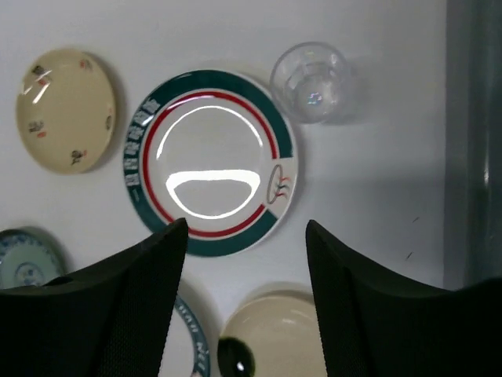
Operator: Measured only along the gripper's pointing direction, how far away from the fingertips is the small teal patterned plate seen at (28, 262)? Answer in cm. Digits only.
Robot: 10.7
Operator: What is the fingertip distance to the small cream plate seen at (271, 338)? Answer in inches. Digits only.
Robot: 9.5
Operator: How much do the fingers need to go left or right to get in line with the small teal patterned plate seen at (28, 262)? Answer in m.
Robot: 0.313 left
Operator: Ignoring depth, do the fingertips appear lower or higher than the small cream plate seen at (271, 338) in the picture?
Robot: higher
